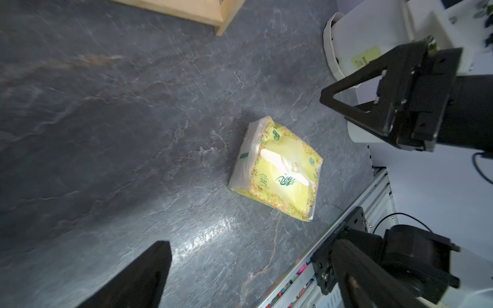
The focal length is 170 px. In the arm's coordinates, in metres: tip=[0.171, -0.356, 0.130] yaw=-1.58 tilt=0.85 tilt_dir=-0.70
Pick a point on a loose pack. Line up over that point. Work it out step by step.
Loose pack: pixel (277, 171)
Spot straight below the gripper: (185, 215)
Error right in the image: about 0.094 m
Error up in the image: about 0.045 m
Image right, in the arm's axes = (cos(yaw), sin(yaw)) = (cos(-1.58), sin(-1.58)) = (-0.009, -1.000)
Image up, in the arm's axes = (-sin(yaw), cos(yaw)) = (1.000, -0.009)
Move = error right * image right + error up * image up = 0.094 * (-0.009, -1.000) + 0.045 * (1.000, -0.009) = (0.044, -0.094) m
New position = tip + move = (0.171, -0.356) + (0.044, -0.094) = (0.215, -0.450) m
Distance to move = sqrt(0.044^2 + (-0.094)^2) = 0.104 m
Lined up before the move (within 0.02 m)? 0.104 >= 0.02, so no
